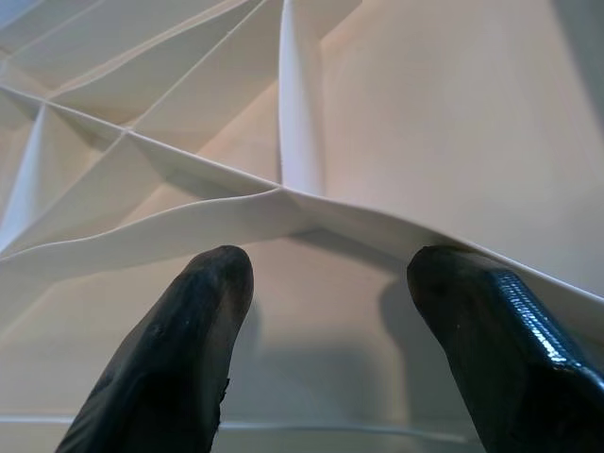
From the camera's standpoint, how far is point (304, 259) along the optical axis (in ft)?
0.40

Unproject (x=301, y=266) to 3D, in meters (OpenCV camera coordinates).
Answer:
(-0.002, 0.014, 0.122)

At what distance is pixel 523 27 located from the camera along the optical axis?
124 mm

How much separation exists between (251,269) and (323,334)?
3.1 cm

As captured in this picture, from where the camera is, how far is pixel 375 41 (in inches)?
5.93

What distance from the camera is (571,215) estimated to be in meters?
0.09

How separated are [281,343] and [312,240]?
0.03 meters

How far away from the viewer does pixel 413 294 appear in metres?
0.10

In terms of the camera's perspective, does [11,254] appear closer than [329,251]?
No

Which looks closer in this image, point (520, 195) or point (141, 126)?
point (520, 195)

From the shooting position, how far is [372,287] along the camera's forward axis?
11.3 centimetres

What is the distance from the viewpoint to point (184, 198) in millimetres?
154

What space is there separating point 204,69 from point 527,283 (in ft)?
0.49

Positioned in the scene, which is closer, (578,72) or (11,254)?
(578,72)

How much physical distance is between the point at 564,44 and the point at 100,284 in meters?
0.19

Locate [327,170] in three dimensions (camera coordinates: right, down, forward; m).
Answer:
(0.007, -0.018, 0.133)

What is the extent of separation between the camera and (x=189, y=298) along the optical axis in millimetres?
70
